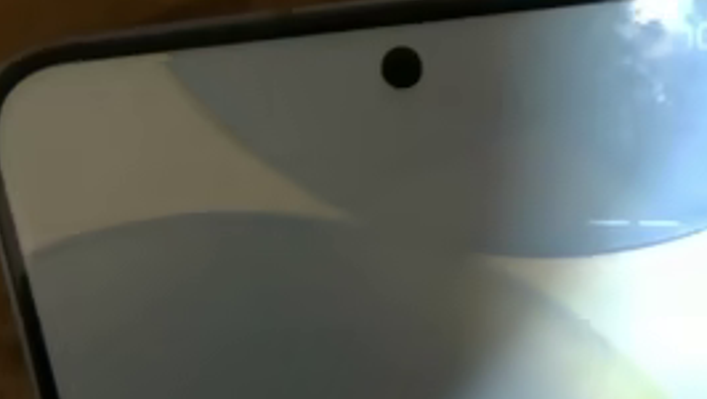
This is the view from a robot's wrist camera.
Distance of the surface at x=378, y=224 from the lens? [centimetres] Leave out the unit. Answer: 8.1
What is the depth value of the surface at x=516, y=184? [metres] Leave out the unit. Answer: 0.079
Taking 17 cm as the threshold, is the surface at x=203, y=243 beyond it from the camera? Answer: Nope
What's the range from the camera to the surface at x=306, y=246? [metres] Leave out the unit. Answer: 0.082
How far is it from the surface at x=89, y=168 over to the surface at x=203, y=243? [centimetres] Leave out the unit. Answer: 1.3
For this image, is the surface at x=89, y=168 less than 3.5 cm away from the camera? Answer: Nope
